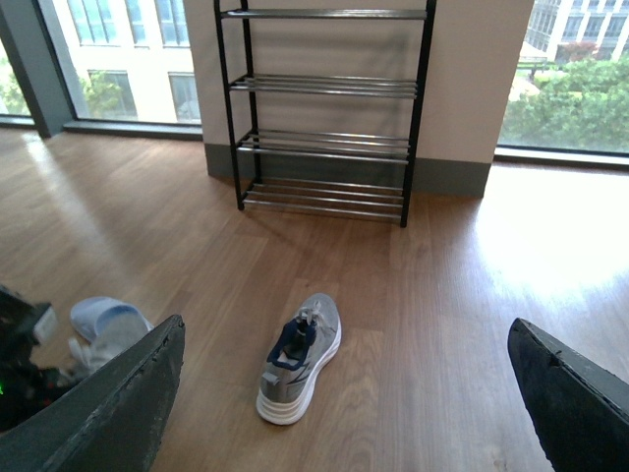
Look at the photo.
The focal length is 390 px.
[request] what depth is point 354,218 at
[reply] 114.6 cm.
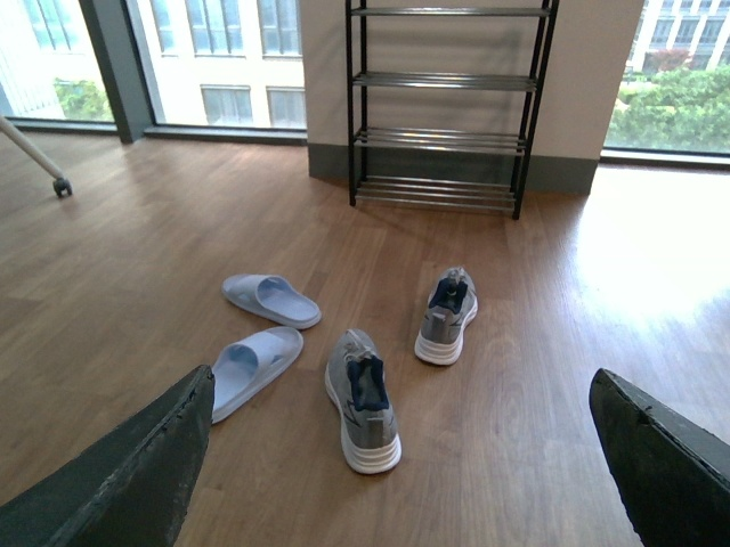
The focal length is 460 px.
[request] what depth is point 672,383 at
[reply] 77.7 cm.
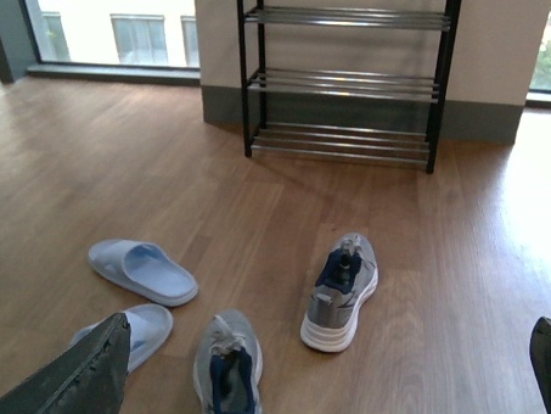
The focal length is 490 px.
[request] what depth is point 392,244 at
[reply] 97.0 cm.
